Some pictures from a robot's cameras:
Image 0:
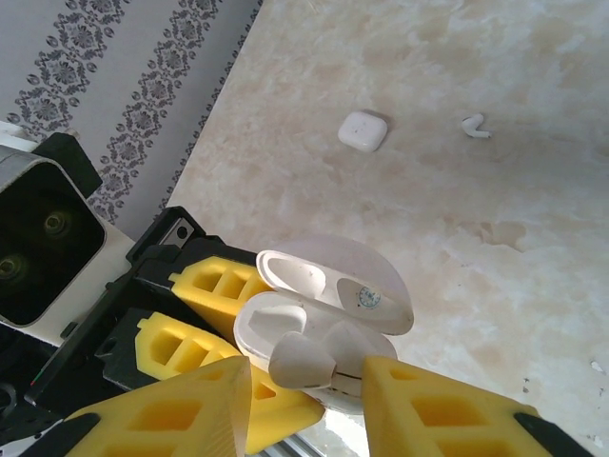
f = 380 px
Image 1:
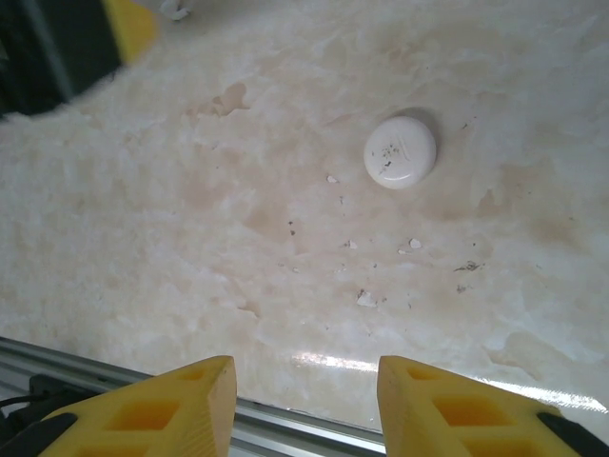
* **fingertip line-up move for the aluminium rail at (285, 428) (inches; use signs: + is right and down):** [-0.7, +9.0]
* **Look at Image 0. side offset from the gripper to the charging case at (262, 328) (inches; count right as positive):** -0.5
